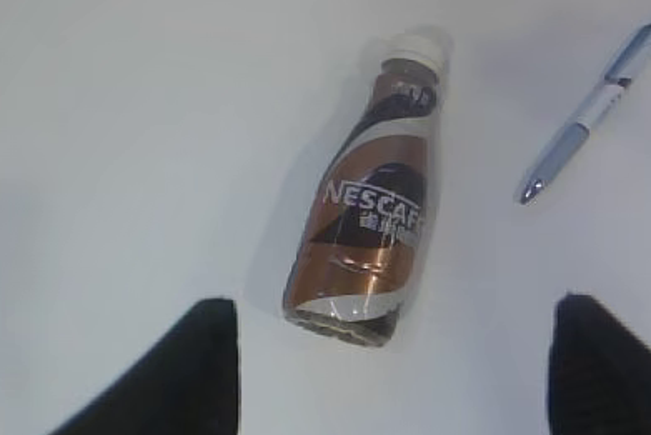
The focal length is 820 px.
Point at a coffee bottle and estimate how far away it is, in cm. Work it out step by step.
Position in the image: (370, 207)
Opposite edges: (325, 172), (431, 207)
Size in the image = √((431 - 325)² + (207 - 172)²) = 112 px
Real size ≈ 5.7 cm
Distance from the camera = focal length · real size / size in the image = 820 · 5.7 / 112 = 41.7 cm
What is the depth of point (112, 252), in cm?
44.5
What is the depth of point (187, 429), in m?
0.092
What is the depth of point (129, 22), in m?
0.481
